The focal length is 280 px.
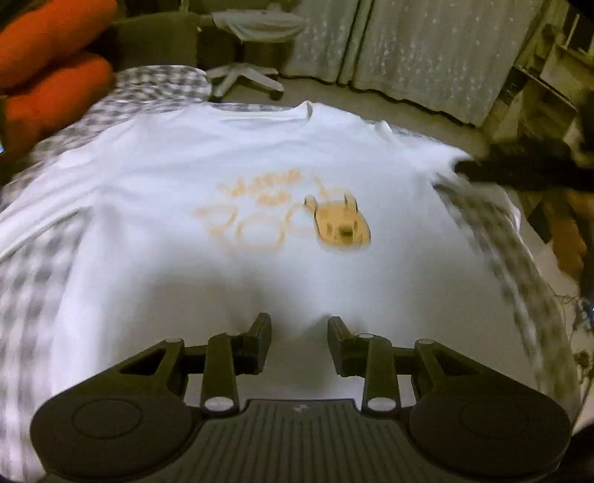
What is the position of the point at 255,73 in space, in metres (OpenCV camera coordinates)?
(-0.236, -0.993, 1.241)

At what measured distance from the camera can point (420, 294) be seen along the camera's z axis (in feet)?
0.67

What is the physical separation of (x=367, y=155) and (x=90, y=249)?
294mm

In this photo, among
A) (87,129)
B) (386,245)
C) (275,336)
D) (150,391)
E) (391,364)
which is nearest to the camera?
(150,391)

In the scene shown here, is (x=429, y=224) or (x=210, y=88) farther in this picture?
(x=210, y=88)

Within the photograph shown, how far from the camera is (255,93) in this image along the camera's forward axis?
1.31 metres

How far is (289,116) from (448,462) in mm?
375

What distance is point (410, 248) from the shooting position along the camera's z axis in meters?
0.23

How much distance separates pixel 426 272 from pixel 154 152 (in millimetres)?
283

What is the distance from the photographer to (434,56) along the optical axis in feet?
4.33

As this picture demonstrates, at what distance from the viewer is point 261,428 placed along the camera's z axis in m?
0.05

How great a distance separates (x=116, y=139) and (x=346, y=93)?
169.7 cm

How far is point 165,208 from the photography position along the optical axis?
20.7 cm

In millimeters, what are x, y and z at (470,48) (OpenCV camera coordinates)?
(1173, -1428, 1207)

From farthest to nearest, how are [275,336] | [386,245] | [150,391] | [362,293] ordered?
[386,245]
[362,293]
[275,336]
[150,391]

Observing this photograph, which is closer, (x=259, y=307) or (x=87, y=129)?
(x=259, y=307)

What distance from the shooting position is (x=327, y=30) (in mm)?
1291

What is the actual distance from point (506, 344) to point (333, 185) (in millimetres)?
225

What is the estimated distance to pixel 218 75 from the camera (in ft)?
4.03

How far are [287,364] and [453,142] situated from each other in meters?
1.84

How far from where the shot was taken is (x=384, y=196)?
26.3cm

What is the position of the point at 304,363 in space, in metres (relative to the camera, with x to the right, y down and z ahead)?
(0.004, 0.064, 0.158)
